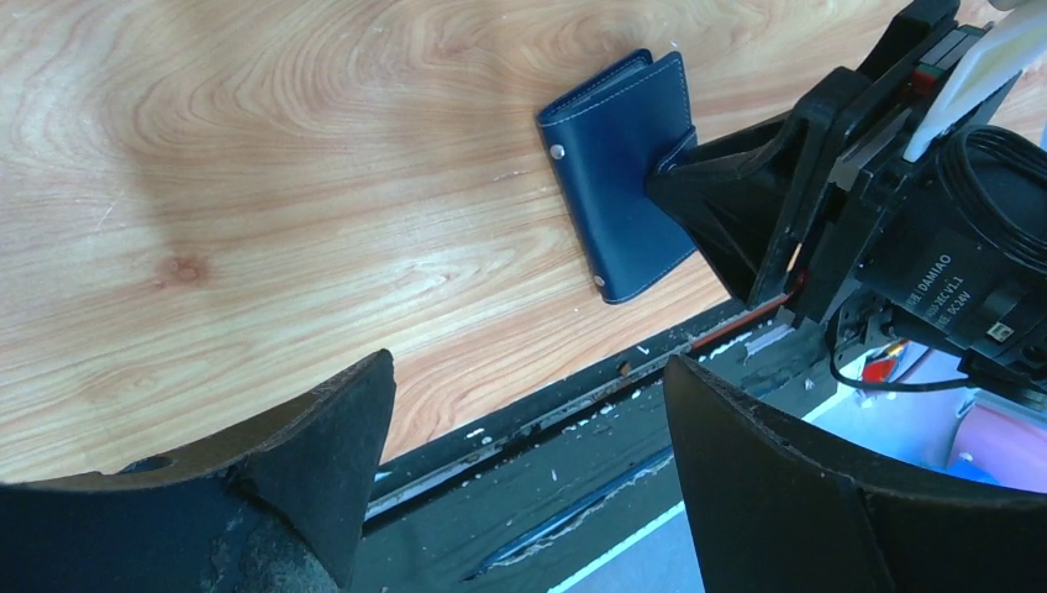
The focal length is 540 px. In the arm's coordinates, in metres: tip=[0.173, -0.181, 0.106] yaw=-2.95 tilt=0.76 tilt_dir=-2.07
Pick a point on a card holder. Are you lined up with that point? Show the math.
Card holder: at (616, 129)
Spot straight below the gripper: (409, 276)
Gap right in the image ≈ 0.097 m
Gap up in the image ≈ 0.061 m
Image right, in the arm's axes = (cos(yaw), sin(yaw)) = (cos(-2.95), sin(-2.95)) = (-0.982, -0.190)
Image up, in the arm's axes = (-sin(yaw), cos(yaw)) = (0.190, -0.982)
Move = gap right × image right + gap up × image up = 0.097 × (-0.982, -0.190) + 0.061 × (0.190, -0.982) = (-0.084, -0.078) m
New position = tip + move = (0.173, -0.181) + (-0.084, -0.078) = (0.089, -0.259) m
Length of the move = √((-0.084)² + (-0.078)²) = 0.115 m
Lined up (within 0.02 m)? 0.115 ≥ 0.02, so no
